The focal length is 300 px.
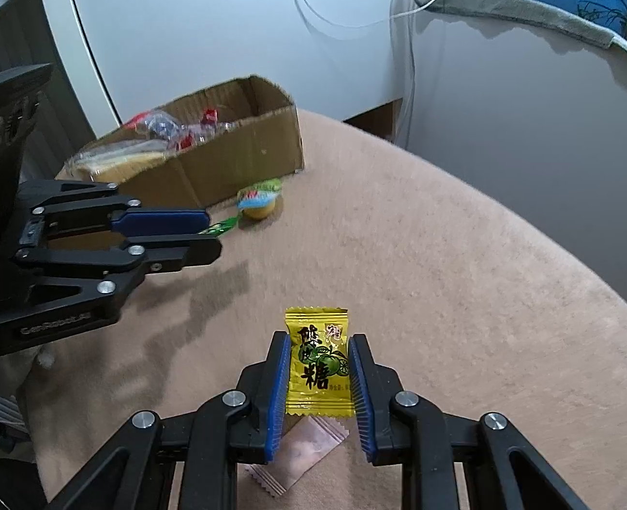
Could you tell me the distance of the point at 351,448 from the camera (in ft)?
0.388

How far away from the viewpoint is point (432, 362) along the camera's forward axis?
140 millimetres

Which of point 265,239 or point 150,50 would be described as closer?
point 265,239

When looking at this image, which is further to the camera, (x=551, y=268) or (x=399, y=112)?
(x=399, y=112)

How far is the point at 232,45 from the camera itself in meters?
0.368

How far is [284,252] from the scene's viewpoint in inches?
7.94

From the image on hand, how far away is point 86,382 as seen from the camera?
0.148m

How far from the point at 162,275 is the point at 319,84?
48.0 cm

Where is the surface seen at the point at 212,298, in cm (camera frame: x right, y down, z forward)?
(-6.6, 2.8, 18.5)

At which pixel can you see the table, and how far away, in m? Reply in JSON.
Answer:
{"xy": [483, 300], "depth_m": 0.157}

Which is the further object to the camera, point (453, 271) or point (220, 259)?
point (220, 259)

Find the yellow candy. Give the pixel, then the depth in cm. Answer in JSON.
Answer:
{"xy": [320, 365], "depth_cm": 11.5}

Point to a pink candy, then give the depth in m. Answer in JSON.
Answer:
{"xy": [304, 455], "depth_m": 0.115}

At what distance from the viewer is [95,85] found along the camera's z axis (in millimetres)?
269

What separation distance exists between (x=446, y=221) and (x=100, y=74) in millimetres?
445

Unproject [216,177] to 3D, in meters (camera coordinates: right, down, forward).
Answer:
(-0.078, -0.064, 0.228)

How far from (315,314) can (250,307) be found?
0.207 feet

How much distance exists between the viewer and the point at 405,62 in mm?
579

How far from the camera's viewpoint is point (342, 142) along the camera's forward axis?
28.6cm

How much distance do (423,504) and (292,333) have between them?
3.49 inches
